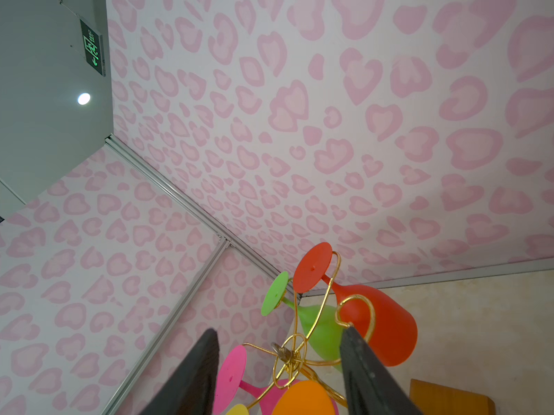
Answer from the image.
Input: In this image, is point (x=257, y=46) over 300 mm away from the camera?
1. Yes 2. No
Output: 1
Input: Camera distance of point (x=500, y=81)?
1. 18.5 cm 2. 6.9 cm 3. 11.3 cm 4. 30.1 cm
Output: 4
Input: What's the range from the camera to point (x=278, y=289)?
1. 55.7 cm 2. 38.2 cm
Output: 2
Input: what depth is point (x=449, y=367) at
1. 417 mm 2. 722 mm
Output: 1
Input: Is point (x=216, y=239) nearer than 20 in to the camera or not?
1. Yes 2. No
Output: 2
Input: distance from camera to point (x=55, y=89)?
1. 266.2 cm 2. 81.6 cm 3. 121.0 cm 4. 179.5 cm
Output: 4
